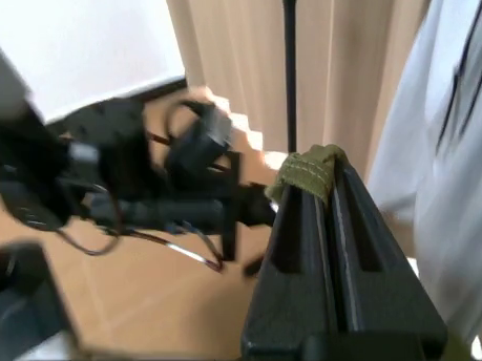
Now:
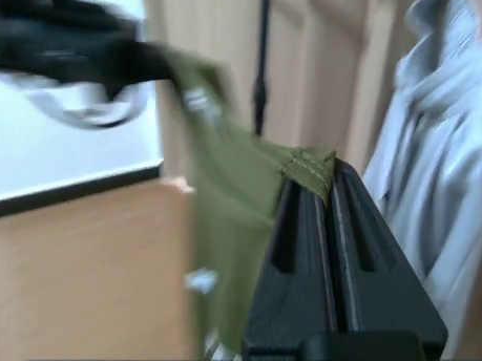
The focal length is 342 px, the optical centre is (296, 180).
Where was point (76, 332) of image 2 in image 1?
[137, 239]
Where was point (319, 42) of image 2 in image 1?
out of view
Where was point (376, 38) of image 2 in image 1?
out of view
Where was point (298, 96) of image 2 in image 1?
out of view
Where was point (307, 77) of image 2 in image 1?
out of view
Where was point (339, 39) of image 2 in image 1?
out of view
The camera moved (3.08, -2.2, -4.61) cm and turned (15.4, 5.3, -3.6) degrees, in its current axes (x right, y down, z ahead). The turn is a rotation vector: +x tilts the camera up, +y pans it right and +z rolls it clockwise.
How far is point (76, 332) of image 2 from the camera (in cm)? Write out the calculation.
Match in image 1: (137, 239)
Lens distortion: small
Without the rotation = (137, 239) rotated by (-15.4, -5.3, 3.6) degrees = (73, 334)
Shift in x = 73 - 76 = -3 px, too small to triangulate
Depth ≈ 107.1 cm
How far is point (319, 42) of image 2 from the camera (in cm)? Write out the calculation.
Match in image 1: out of view, so can't triangulate
Depth ≈ 72.0 cm
